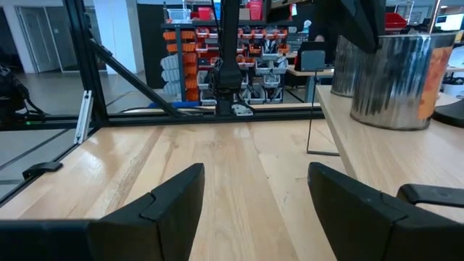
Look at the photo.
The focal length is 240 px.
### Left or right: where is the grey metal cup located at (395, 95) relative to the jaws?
Right

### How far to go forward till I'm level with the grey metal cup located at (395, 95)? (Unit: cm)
12.3 cm

